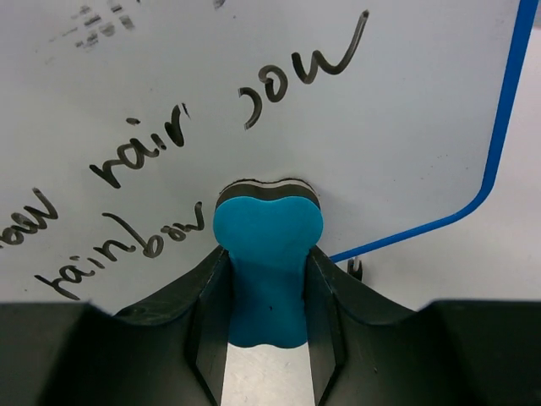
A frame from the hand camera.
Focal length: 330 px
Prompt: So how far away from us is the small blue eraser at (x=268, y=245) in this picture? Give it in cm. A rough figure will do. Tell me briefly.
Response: 12cm or so.

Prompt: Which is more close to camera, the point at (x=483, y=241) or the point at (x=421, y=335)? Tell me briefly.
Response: The point at (x=421, y=335), I think.

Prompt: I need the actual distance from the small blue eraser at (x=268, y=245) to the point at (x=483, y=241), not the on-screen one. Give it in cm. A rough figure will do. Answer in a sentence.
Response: The distance is about 31cm.

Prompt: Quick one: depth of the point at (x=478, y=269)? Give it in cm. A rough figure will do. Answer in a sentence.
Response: It's 33cm away.

